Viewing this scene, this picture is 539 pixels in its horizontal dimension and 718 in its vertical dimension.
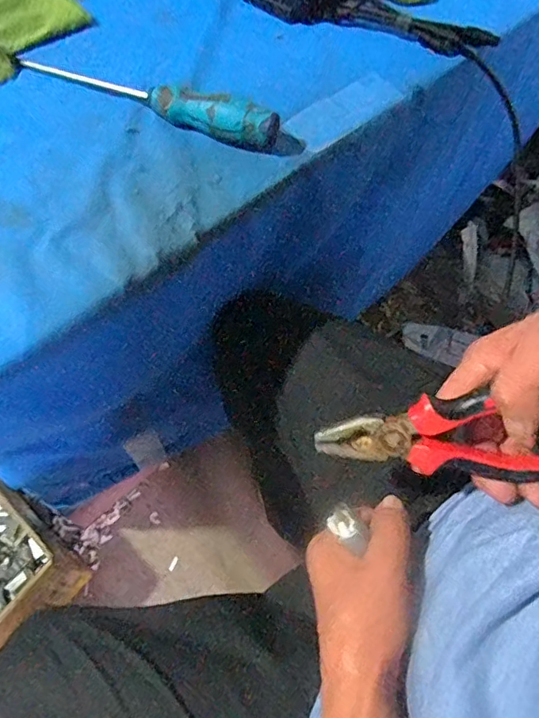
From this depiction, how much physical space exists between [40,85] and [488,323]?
88.2 centimetres

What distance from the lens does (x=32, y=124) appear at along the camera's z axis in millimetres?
429

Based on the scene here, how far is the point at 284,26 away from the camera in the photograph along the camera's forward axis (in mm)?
506

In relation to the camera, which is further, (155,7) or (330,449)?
(155,7)

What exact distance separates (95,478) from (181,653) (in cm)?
36.5

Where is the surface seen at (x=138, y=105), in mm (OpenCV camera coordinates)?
(-106, -204, 434)

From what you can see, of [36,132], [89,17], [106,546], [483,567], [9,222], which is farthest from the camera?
[106,546]

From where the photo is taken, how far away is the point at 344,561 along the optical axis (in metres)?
0.328

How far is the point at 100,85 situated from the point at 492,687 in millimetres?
489

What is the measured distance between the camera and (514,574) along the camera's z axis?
266mm

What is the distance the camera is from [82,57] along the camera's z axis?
468mm

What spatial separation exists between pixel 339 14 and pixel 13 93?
0.981 feet

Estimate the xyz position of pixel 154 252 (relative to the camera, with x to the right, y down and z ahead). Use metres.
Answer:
(-0.081, -0.074, 0.376)

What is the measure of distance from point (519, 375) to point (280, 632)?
0.902ft

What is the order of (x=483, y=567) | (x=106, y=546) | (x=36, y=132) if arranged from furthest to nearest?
(x=106, y=546) → (x=36, y=132) → (x=483, y=567)

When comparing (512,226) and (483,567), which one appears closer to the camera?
(483,567)

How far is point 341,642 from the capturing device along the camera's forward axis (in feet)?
0.997

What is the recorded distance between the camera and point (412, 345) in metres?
1.057

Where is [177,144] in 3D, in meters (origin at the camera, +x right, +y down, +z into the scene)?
(-0.072, -0.168, 0.422)

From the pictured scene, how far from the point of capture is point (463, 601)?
289 millimetres

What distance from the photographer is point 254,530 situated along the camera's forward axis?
0.899 m

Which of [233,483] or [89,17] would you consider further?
[233,483]
